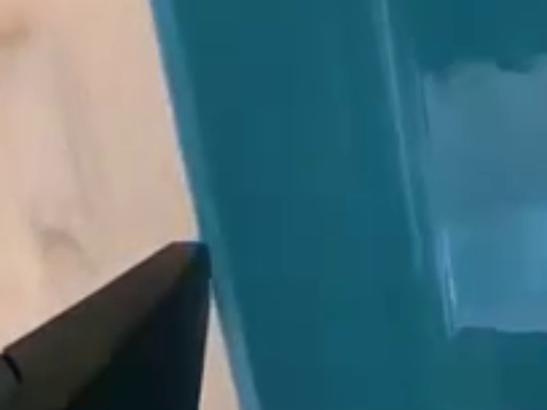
Input: the camera and the spot at (360,108) less than 20 centimetres apart?
Output: Yep
Input: How far is the spot at (105,205) from where the picture was taken (cm)? No need to be exact. Write numbers in words.
Output: Nineteen centimetres
Input: From the spot at (382,282), how far is the spot at (360,108) (cm)? No need to be exact. Write numbers in words.
Output: Four centimetres
Input: camera to the spot at (382,282) distance pls
Report lengths in cm. No need to be exact. Write numbers in words.
Output: Seventeen centimetres
Input: Say whether the spot at (540,207) is located less than 10 centimetres from the camera that shot this.
Output: Nope
Input: distance camera the spot at (33,170)
Report lengths in cm. No need to be exact. Write numbers in words.
Output: Nineteen centimetres
